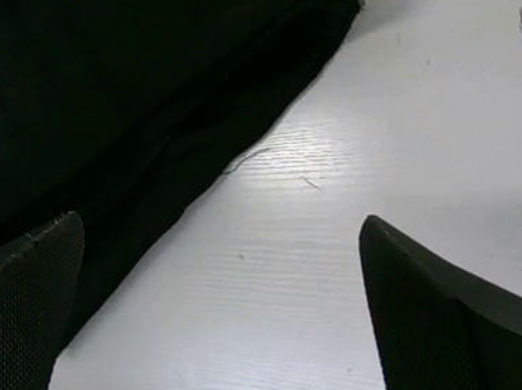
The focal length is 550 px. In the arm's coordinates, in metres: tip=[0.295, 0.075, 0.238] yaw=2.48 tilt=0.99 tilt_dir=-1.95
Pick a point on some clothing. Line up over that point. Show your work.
Clothing: pixel (60, 69)
Where the gripper would land: (368, 204)
Error right in the image ~ -0.216 m
Error up in the image ~ 0.099 m
Image right, in the arm's axes = (cos(yaw), sin(yaw)) = (cos(2.48), sin(2.48)) = (-0.789, 0.614)
Image up, in the arm's axes = (-sin(yaw), cos(yaw)) = (-0.614, -0.789)
Move = error right * image right + error up * image up = -0.216 * (-0.789, 0.614) + 0.099 * (-0.614, -0.789) = (0.110, -0.211) m
New position = tip + move = (0.295, 0.075) + (0.110, -0.211) = (0.405, -0.136) m
Distance to move = sqrt(0.110**2 + (-0.211)**2) = 0.238 m
Lined up before moving (within 0.02 m)? 0.238 >= 0.02, so no
